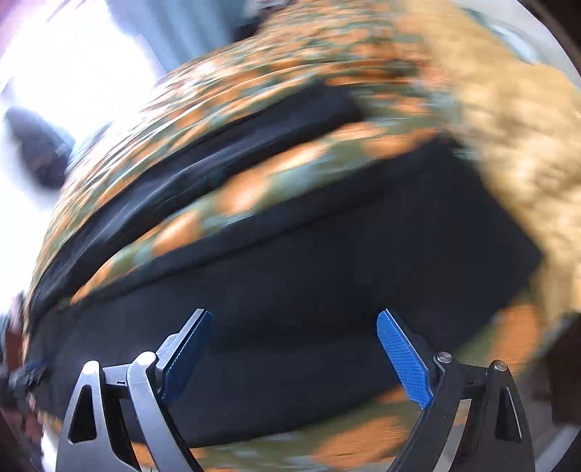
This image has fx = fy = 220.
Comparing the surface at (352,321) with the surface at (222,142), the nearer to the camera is the surface at (352,321).
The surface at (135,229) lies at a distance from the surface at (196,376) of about 17.8 cm.
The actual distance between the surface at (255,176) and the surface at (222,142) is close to 11.2 cm.
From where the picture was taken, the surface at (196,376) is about 12.4 cm away.
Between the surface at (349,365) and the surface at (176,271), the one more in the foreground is the surface at (349,365).
